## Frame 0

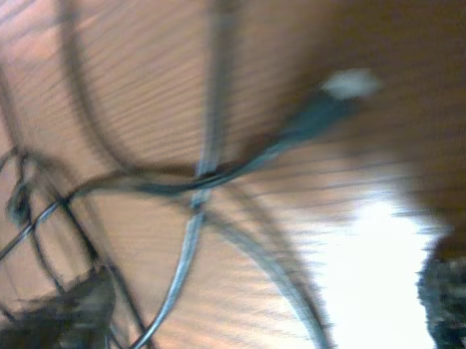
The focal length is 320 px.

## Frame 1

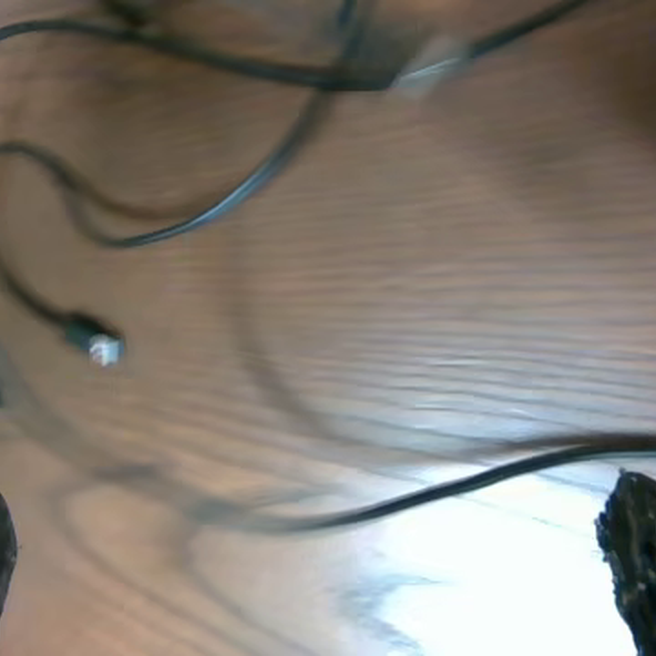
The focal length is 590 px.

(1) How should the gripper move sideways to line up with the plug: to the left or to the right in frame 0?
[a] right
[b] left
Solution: a
